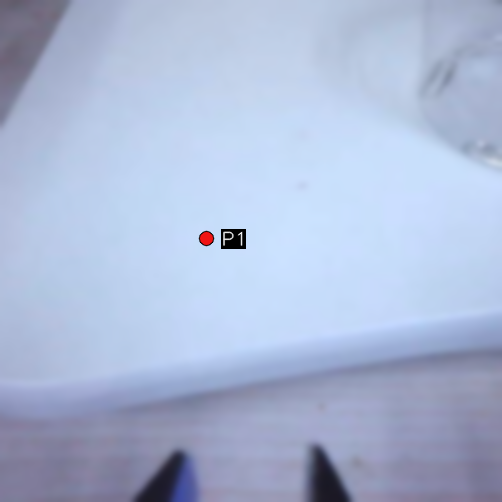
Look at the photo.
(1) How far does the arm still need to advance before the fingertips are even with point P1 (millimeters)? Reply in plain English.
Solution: Still 108 millimeters.
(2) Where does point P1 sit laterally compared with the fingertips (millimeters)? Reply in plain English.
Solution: Approximately 26 millimeters to the left.
